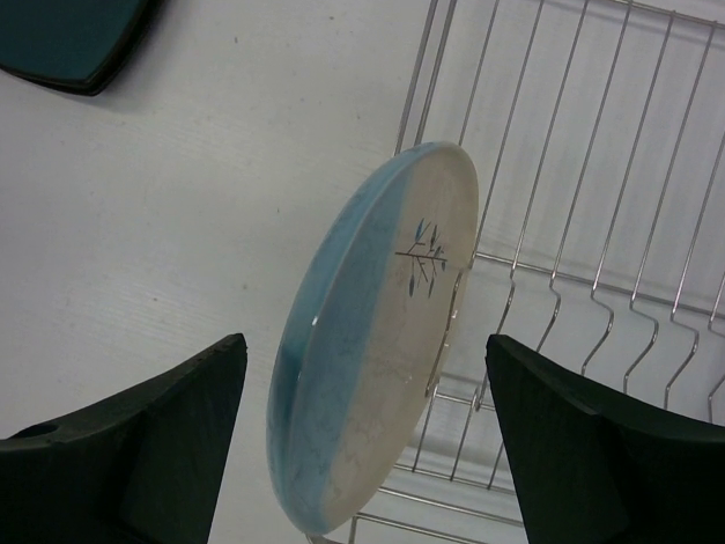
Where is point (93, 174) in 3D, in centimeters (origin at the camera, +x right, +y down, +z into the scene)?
(-20.8, -7.5, 35.1)

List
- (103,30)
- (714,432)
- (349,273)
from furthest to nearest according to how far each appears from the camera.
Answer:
(103,30) > (349,273) > (714,432)

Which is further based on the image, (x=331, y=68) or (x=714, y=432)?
(x=331, y=68)

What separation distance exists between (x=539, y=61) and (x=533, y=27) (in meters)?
0.025

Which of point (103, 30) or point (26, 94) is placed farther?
point (26, 94)

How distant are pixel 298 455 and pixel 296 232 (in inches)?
8.34

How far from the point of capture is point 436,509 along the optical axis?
0.368 m

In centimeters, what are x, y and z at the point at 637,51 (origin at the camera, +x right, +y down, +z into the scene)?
(20.0, -16.0, 32.4)

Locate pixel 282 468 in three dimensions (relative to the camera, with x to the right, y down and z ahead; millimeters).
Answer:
(-28, 69, 159)

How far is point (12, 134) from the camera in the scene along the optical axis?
0.351 m

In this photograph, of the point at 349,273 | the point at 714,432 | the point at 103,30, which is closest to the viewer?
the point at 714,432

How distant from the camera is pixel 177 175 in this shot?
34.9cm

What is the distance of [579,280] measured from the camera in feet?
1.117

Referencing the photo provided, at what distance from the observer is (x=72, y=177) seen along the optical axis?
0.352m

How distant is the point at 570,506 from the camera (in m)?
0.089

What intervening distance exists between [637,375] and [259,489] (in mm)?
316

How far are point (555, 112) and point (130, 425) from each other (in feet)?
1.119

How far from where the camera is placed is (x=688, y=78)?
324 millimetres

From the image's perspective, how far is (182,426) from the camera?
99 mm

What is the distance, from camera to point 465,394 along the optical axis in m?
0.355

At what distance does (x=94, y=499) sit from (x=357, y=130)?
0.307 meters

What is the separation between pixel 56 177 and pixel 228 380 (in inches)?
12.37

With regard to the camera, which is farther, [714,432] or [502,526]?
[502,526]
